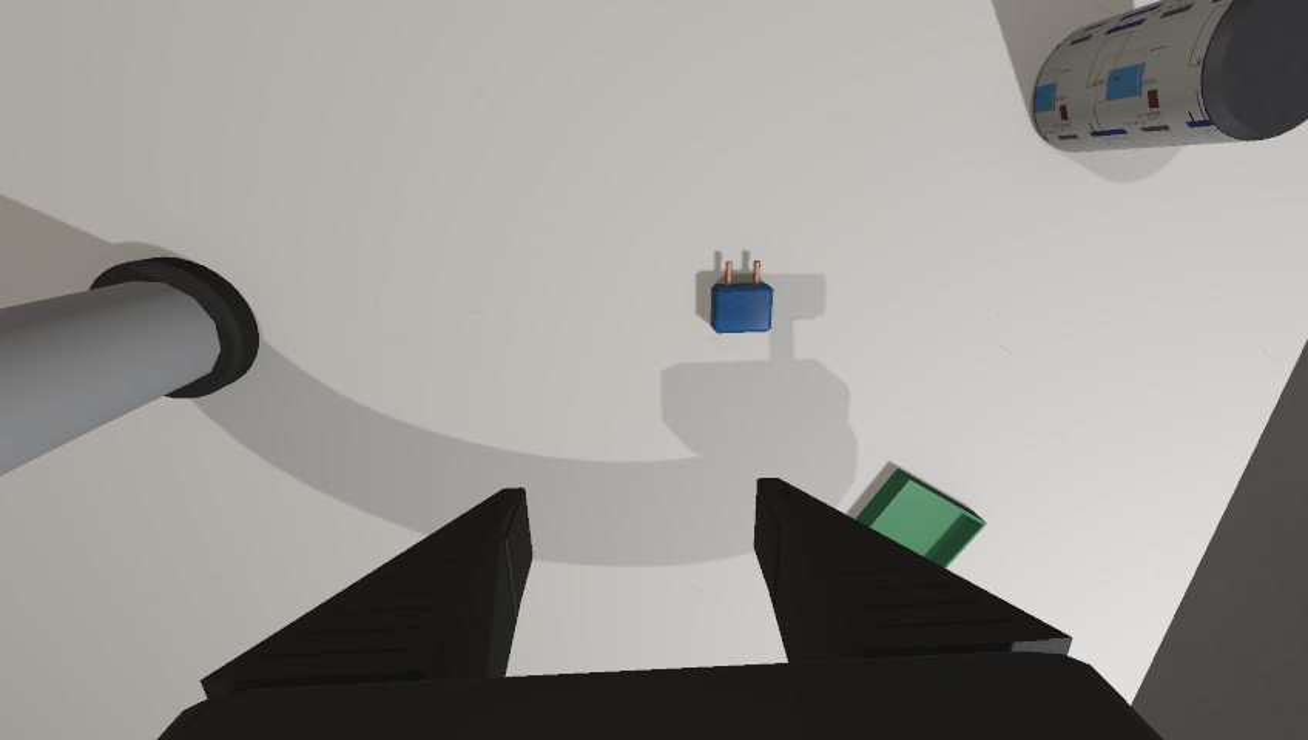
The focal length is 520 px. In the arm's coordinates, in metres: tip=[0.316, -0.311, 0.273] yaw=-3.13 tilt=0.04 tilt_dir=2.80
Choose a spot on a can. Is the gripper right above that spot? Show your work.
Can: pixel (1177, 76)
Spot straight below the gripper: (623, 290)
Gap right in the picture ≈ 0.265 m
Gap up in the picture ≈ 0.113 m
Picture right, in the arm's axes = (cos(yaw), sin(yaw)) = (cos(-3.13), sin(-3.13)) = (-1.000, -0.012)
Picture up, in the arm's axes = (-sin(yaw), cos(yaw)) = (0.012, -1.000)
Move = gap right · picture right + gap up · picture up = 0.265 · (-1.000, -0.012) + 0.113 · (0.012, -1.000) = (-0.264, -0.116) m
New position = tip + move = (0.316, -0.311) + (-0.264, -0.116) = (0.052, -0.427) m
Length of the move = √((-0.264)² + (-0.116)²) = 0.288 m
Lined up (within 0.02 m)? 0.288 ≥ 0.02, so no
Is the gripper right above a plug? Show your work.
Plug: pixel (741, 304)
Spot straight below the gripper: (623, 290)
Gap right in the picture ≈ 0.078 m
Gap up in the picture ≈ -0.008 m
Picture right, in the arm's axes = (cos(yaw), sin(yaw)) = (cos(-3.13), sin(-3.13)) = (-1.000, -0.012)
Picture up, in the arm's axes = (-sin(yaw), cos(yaw)) = (0.012, -1.000)
Move = gap right · picture right + gap up · picture up = 0.078 · (-1.000, -0.012) + (-0.008) · (0.012, -1.000) = (-0.078, 0.007) m
New position = tip + move = (0.316, -0.311) + (-0.078, 0.007) = (0.238, -0.304) m
Length of the move = √((-0.078)² + 0.007²) = 0.078 m
Lined up (within 0.02 m)? 0.078 ≥ 0.02, so no
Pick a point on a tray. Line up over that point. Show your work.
Tray: pixel (921, 518)
Spot straight below the gripper: (623, 290)
Gap right in the picture ≈ 0.243 m
Gap up in the picture ≈ -0.200 m
Picture right, in the arm's axes = (cos(yaw), sin(yaw)) = (cos(-3.13), sin(-3.13)) = (-1.000, -0.012)
Picture up, in the arm's axes = (-sin(yaw), cos(yaw)) = (0.012, -1.000)
Move = gap right · picture right + gap up · picture up = 0.243 · (-1.000, -0.012) + (-0.200) · (0.012, -1.000) = (-0.245, 0.197) m
New position = tip + move = (0.316, -0.311) + (-0.245, 0.197) = (0.071, -0.114) m
Length of the move = √((-0.245)² + 0.197²) = 0.314 m
Already lined up (within 0.02 m)? 0.314 ≥ 0.02, so no
